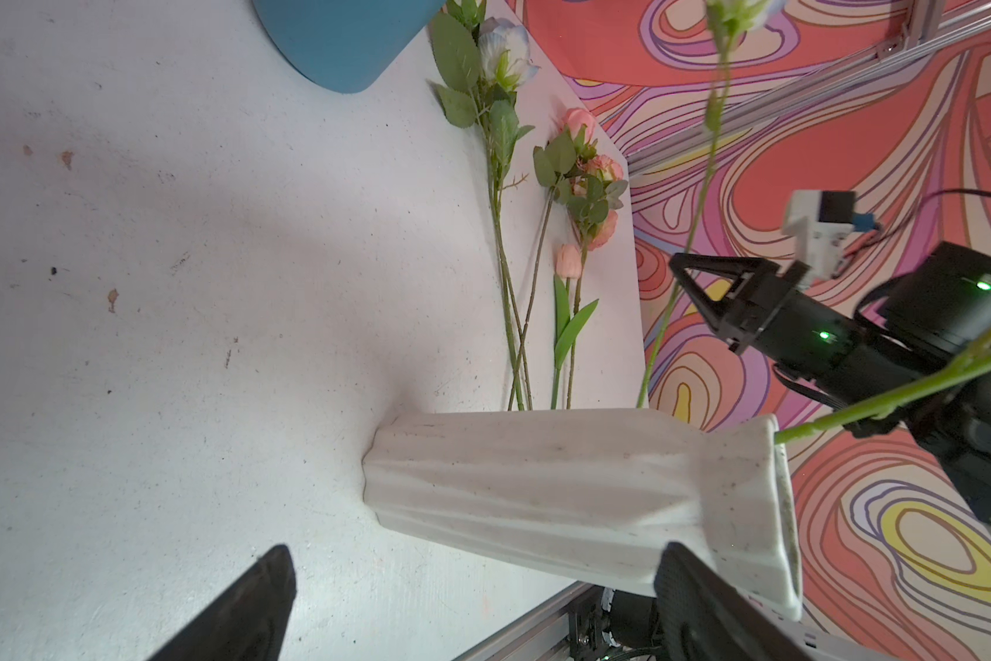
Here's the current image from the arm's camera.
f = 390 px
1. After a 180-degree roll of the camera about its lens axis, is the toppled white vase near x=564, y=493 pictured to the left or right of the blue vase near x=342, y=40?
left
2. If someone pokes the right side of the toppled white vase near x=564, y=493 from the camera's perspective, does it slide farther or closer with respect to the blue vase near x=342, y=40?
closer
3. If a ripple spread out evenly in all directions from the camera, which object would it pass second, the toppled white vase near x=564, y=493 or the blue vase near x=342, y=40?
the blue vase
